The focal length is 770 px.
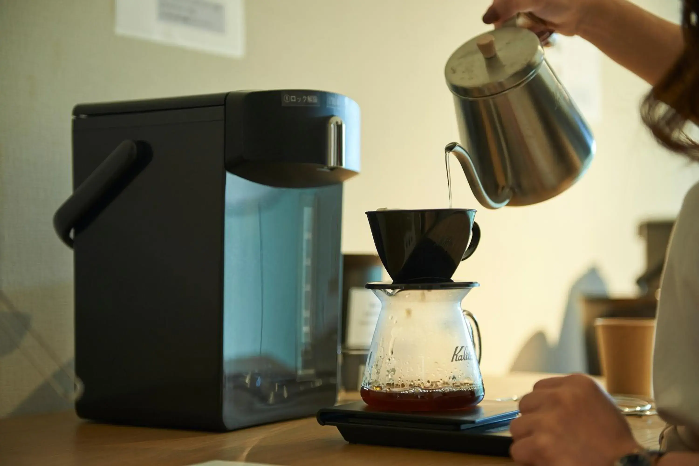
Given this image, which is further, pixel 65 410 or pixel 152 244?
pixel 65 410

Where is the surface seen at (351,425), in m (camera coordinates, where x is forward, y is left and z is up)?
(0.71, 0.00, -0.18)

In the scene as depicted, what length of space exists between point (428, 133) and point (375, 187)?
201 millimetres

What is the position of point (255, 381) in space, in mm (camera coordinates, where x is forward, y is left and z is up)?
(809, 98, -156)

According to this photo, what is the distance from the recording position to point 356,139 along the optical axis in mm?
869

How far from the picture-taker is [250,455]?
0.66 meters

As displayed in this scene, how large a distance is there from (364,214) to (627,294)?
3.59 ft

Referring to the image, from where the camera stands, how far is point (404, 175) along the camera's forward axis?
1.45 m

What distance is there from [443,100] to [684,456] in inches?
43.2

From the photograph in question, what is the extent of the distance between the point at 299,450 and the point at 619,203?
1.64m

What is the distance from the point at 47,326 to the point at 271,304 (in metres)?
0.32

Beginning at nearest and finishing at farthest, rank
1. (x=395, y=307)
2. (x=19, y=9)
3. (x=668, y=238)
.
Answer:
(x=395, y=307) → (x=19, y=9) → (x=668, y=238)

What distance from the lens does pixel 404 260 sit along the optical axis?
744mm

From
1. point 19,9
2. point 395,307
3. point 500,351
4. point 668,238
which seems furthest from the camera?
point 668,238

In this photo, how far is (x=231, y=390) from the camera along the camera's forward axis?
78 centimetres

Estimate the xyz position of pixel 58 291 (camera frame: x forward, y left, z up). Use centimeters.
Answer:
(97, 36, -7)

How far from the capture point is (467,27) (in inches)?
63.2

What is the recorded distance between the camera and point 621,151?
2.12m

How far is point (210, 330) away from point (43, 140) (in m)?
0.37

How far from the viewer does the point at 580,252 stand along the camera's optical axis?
195 centimetres

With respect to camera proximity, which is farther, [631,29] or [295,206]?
[631,29]

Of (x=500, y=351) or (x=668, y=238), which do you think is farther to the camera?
(x=668, y=238)

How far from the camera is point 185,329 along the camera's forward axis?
79 centimetres
